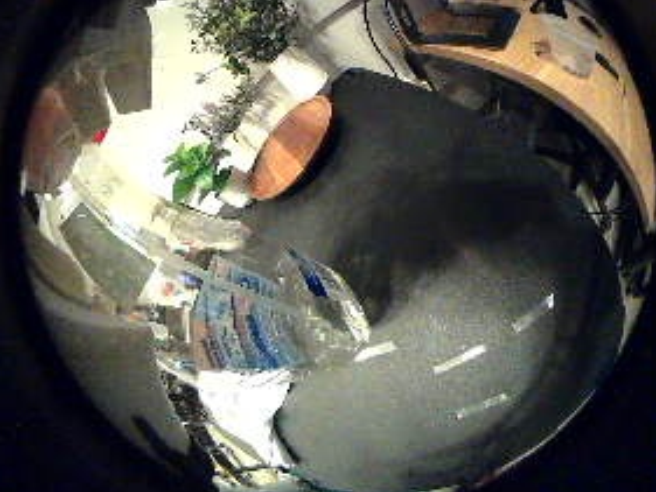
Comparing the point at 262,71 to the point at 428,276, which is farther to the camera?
the point at 262,71

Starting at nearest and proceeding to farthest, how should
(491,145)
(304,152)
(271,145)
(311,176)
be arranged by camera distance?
(491,145)
(304,152)
(311,176)
(271,145)

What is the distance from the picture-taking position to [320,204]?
0.862 ft

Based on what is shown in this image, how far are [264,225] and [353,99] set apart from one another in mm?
328

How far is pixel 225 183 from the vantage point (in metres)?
0.336

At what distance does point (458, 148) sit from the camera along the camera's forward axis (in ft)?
0.458

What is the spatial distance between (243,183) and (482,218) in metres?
0.454

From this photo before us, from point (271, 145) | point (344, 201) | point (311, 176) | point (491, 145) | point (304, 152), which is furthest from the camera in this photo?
point (271, 145)

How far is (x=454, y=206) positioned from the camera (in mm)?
142

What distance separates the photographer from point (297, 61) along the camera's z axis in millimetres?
231

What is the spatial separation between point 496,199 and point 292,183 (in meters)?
0.266

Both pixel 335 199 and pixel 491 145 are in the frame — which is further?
pixel 335 199

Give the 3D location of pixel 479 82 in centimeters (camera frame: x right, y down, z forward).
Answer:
(71.4, -69.1, 37.4)

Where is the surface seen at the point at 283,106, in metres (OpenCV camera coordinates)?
(-0.147, -0.416, 0.413)

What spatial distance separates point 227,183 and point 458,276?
43.6 centimetres

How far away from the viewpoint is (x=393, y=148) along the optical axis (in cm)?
19.6

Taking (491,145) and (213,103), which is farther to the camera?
(213,103)

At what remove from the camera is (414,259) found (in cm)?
16.2

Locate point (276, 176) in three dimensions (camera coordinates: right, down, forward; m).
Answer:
(-0.101, -0.129, 0.309)

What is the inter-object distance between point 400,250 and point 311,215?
0.490ft

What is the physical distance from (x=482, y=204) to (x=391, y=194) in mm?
99

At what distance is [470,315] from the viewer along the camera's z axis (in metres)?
0.121

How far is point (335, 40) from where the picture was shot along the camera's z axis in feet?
0.854
